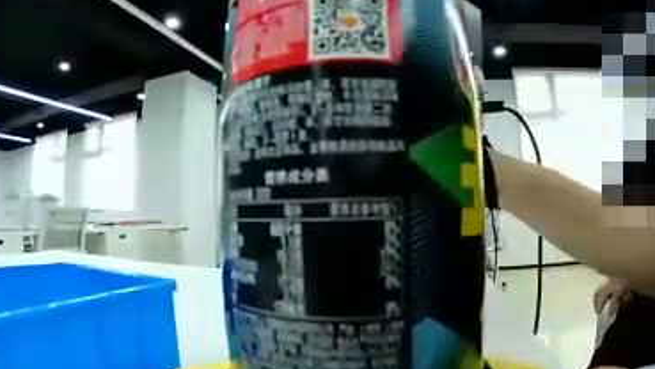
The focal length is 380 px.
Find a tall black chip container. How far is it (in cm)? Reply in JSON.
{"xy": [341, 235], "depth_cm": 6.6}
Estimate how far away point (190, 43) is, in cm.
360.3
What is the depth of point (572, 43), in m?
3.590
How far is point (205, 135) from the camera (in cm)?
433.2
